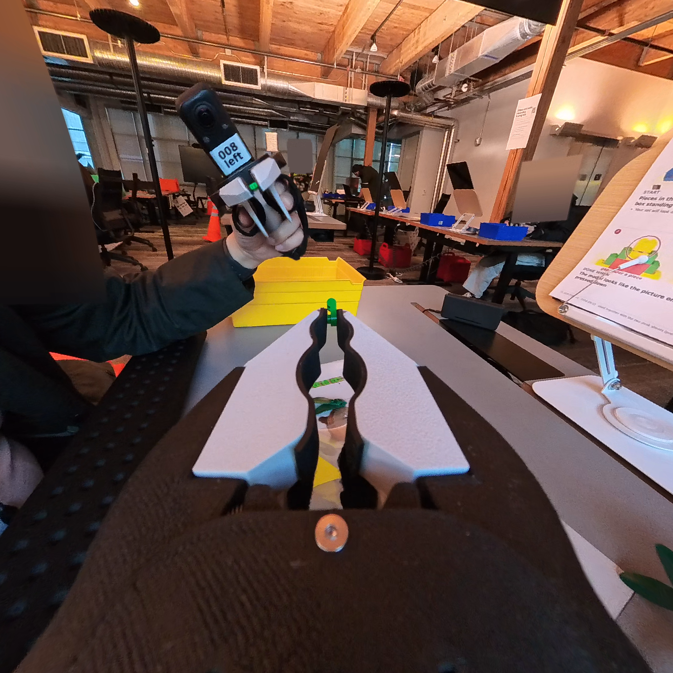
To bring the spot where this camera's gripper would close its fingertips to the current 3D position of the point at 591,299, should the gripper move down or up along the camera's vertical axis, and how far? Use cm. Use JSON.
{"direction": "up", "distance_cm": 3.4}

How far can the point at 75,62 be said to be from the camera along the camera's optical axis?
450.0 cm

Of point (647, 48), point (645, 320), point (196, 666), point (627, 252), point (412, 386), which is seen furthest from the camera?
point (647, 48)

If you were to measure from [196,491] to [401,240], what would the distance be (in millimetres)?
4795

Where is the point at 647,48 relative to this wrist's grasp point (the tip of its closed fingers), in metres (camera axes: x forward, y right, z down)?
(4.347, 4.959, -4.576)

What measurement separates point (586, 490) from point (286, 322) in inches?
20.37

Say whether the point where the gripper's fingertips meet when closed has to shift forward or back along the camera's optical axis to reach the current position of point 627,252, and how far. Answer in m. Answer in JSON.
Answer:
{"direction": "forward", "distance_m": 0.195}

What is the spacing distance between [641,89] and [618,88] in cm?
50.0

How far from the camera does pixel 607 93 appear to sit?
15.739 ft

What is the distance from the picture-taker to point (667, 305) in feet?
0.985

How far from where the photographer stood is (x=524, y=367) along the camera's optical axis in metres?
0.509

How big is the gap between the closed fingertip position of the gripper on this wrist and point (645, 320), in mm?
377

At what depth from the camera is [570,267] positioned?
0.404 metres

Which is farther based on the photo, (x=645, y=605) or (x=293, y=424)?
(x=645, y=605)

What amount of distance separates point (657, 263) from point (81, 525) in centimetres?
61.3

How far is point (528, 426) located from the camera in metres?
0.375

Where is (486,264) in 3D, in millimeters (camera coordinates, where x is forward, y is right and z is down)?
(2618, 1389, -665)

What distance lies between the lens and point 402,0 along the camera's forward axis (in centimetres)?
398.0

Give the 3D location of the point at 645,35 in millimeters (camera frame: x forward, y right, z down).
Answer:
(4061, 4443, -4327)

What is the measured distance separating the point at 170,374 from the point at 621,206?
646mm

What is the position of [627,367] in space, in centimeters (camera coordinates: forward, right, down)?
(199.0, 205.2, 21.6)

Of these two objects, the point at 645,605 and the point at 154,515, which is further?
the point at 645,605

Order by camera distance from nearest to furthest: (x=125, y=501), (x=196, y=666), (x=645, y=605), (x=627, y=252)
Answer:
(x=196, y=666)
(x=125, y=501)
(x=645, y=605)
(x=627, y=252)

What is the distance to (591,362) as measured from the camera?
200.1cm

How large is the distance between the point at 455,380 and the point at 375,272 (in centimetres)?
324.6

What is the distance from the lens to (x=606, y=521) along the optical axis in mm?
268
